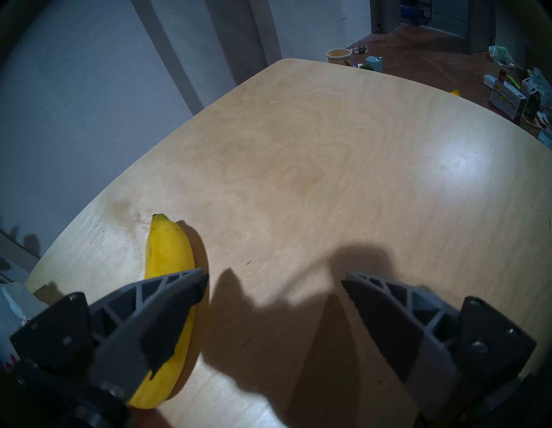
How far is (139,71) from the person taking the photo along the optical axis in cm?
86.0

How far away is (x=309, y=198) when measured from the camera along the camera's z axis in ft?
0.541

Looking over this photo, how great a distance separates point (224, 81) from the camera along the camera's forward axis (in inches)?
54.55

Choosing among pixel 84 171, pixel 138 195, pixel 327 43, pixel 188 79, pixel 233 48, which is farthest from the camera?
pixel 327 43

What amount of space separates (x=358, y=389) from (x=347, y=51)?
82.86 inches

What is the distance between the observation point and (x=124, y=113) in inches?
35.99

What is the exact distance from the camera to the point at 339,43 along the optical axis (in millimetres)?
1740

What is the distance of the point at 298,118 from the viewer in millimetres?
226

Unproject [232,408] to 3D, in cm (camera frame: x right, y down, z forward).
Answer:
(-2.3, 10.9, 10.1)

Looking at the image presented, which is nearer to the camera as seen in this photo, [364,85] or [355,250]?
[355,250]

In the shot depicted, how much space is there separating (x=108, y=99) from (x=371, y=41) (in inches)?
111.10

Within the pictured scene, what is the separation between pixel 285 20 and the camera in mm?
1236

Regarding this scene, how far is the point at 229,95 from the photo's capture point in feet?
0.975

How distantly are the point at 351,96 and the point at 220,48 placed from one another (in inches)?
57.20

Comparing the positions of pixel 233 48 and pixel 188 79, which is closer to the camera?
pixel 188 79

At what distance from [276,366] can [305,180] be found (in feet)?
0.438

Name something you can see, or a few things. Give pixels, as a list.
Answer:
- banana (167, 268)

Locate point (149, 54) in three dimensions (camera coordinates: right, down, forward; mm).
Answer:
(-588, -764, 850)
